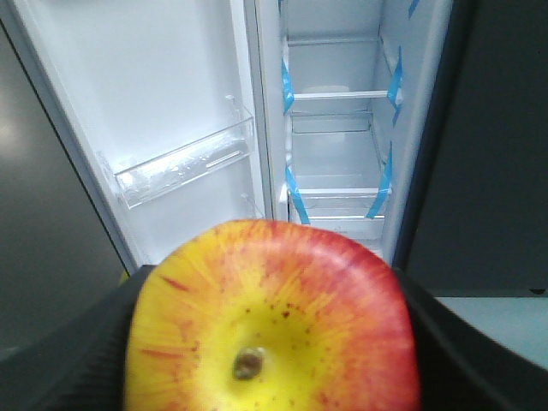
Q1. Depth reading at point <392, 353>? (Unit: inches) Roughly is fine.
A1. 3in.

Q2. Distance of point <139, 387> from the lens? (Unit: inches) Roughly is fine.
A2. 3in.

Q3. How far off is point <139, 387> from point <392, 353>? (Unit: inches) Roughly is fine.
A3. 2in.

